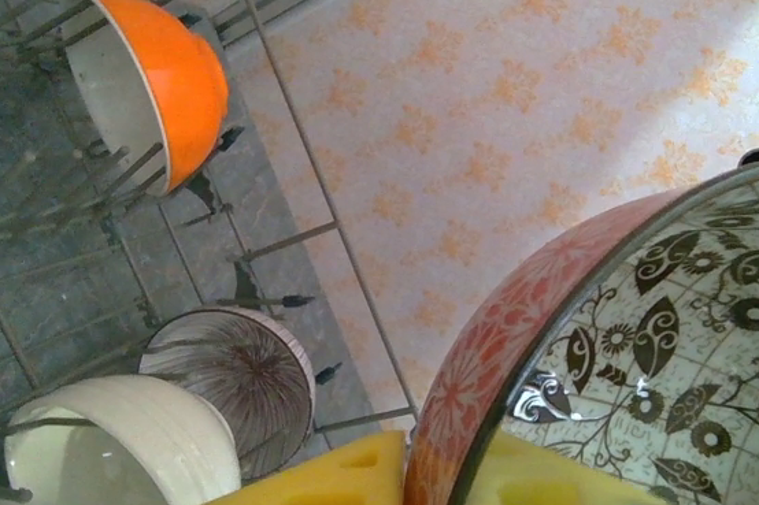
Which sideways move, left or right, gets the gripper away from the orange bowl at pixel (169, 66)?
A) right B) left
A
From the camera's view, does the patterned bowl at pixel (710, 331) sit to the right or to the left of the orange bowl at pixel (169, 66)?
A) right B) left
A
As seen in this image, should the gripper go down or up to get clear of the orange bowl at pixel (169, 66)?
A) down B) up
A
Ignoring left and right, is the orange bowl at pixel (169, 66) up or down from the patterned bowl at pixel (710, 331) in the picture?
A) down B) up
B
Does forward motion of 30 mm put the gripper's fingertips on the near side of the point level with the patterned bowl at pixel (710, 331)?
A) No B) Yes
B
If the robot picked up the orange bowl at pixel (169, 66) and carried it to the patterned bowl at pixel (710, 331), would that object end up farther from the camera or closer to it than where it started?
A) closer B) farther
A
